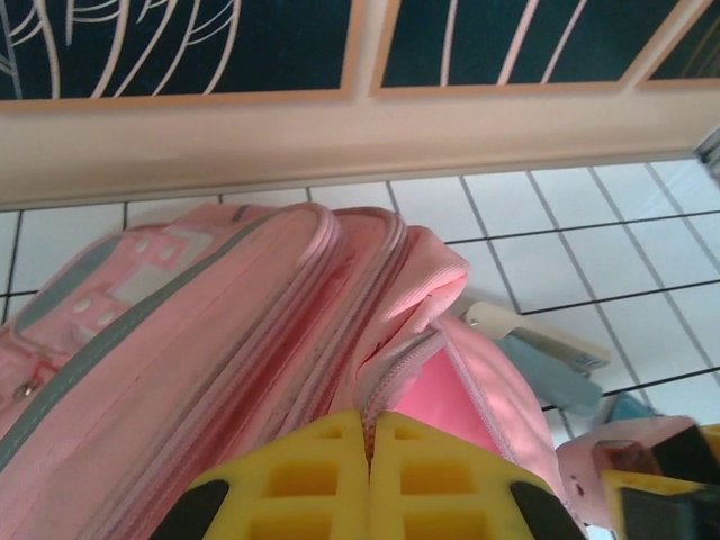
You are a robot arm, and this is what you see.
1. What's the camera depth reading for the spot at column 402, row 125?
51.5 centimeters
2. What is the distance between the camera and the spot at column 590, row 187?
60.2 centimeters
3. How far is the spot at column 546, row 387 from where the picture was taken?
41.7 centimeters
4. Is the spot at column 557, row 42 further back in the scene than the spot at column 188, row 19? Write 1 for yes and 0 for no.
1
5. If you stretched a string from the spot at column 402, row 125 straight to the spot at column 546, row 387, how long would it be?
32.1 centimeters
